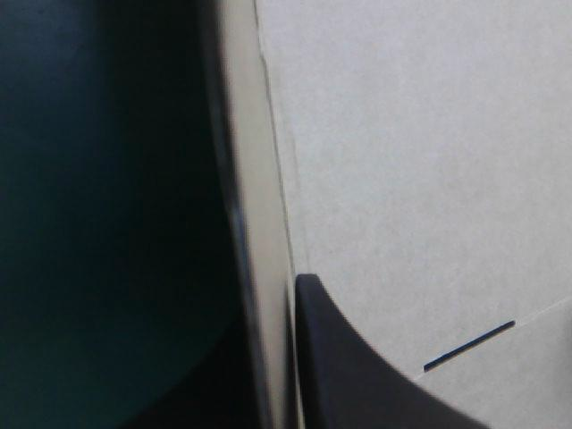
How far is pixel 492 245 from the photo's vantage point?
216 millimetres

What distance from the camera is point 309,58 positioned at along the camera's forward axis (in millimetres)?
154

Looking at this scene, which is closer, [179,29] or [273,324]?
[273,324]

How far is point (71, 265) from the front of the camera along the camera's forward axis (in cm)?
13.0

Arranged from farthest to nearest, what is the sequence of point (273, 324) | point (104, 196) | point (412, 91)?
point (412, 91) > point (104, 196) > point (273, 324)

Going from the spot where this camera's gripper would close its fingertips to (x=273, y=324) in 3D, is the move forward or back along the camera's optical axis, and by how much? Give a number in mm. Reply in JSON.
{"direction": "back", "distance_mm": 29}

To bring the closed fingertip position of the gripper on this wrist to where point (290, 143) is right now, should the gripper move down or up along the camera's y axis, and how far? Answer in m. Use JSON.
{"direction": "up", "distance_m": 0.049}

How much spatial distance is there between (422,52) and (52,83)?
0.431 feet

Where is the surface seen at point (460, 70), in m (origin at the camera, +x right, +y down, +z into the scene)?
(0.074, -0.051, 0.186)

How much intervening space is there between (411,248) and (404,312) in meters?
0.03

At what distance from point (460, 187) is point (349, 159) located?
0.06 meters

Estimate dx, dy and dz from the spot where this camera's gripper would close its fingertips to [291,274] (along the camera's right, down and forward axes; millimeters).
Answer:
(2, 0, 47)

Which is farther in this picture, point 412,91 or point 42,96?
point 412,91

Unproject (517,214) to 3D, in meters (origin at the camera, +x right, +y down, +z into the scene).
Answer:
(0.116, 0.011, 0.220)

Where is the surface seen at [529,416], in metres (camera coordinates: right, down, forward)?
(0.143, 0.130, 0.258)

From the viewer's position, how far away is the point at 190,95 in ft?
0.45

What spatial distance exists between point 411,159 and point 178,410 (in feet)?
0.47

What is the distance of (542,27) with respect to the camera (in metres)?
0.20

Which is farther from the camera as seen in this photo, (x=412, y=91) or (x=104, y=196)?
(x=412, y=91)

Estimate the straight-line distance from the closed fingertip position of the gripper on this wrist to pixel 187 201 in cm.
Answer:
4.8

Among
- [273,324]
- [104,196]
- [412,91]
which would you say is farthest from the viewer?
[412,91]

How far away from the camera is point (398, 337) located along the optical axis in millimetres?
198

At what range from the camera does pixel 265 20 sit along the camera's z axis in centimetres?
14.4

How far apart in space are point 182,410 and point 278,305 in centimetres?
3.9

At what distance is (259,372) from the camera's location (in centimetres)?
7.4

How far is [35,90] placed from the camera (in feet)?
0.39

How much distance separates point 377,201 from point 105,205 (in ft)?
0.34
